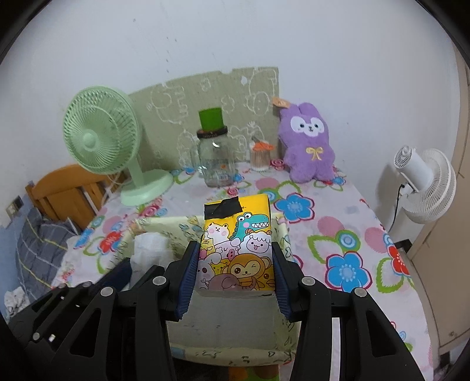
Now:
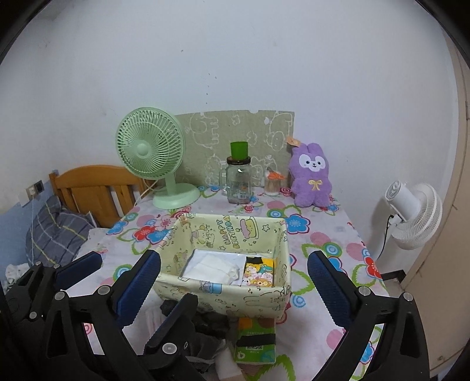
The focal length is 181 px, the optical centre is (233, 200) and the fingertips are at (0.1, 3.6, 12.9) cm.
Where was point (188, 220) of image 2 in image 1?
[143, 228]
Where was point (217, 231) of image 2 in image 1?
[184, 239]
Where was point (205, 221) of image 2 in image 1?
[164, 228]
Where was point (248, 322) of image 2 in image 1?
[241, 374]
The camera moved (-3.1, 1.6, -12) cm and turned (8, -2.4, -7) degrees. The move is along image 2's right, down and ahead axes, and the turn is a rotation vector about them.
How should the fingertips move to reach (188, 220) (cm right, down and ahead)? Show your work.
Match in image 1: (143, 228)
Lens distortion: too large to triangulate
Depth ≈ 34.0 cm
Right of the camera ≈ -8.6 cm
Down from the camera ≈ 3.7 cm
From the fingertips = (right, down, depth) - fingertips = (-8.6, 3.7, 34.0) - (0.1, 3.6, 12.9) = (-8.7, 0.1, 21.1) cm
Is that point where the fingertips would close? no
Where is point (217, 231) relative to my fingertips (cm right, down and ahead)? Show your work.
Match in image 1: (184, 239)
Lens distortion: small
With the camera's turn undone = (184, 239) rotated by (-8, 2.4, 7) degrees = (184, 260)
Parallax in x = 184 - 217 = -33 px
Pixels from centre = 184 - 233 = -49 px
Depth = (focal length × move right - pixels from centre × move ahead) / parallax = (181 × (-3.1) - (-49) × (-12)) / (-33) = (-561.1 - 588) / (-33) = -1149.1 / (-33) = 34.8 cm
Right of the camera = (x - centre x) × depth / focal length = (217 - 233) × 34.8 / 181 = -3.1 cm
Down from the camera = (y - centre y) × depth / focal length = (231 - 200) × 34.8 / 181 = 6.0 cm
From the fingertips = (right, down, depth) - fingertips = (-3.1, 6.0, 34.8) - (0.1, 3.6, 12.9) = (-3.2, 2.4, 21.9) cm
Is that point where the fingertips would close? no
